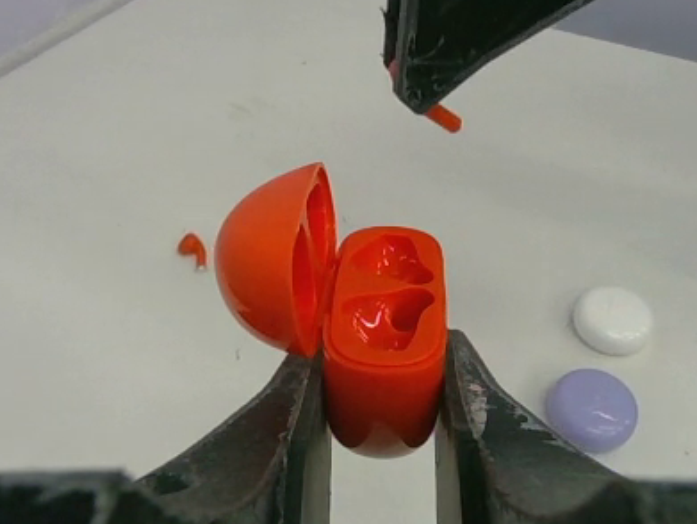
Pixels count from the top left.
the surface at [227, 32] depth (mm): 727
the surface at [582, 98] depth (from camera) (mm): 622
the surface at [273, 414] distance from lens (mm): 99
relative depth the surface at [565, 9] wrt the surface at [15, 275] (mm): -293
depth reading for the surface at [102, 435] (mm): 397
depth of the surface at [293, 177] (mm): 125
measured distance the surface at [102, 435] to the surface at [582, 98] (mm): 484
